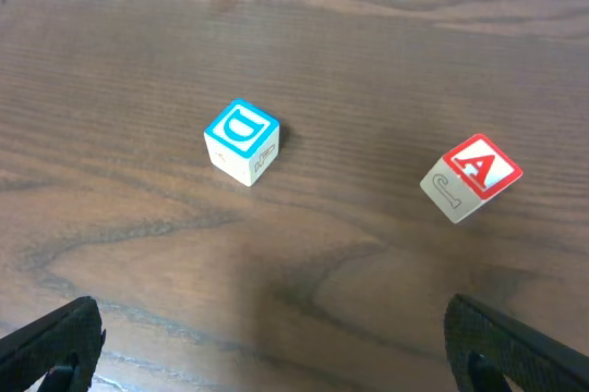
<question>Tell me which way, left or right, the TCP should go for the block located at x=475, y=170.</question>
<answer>From what I can see, right.</answer>
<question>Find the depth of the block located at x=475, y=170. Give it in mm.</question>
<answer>That's 173 millimetres.</answer>
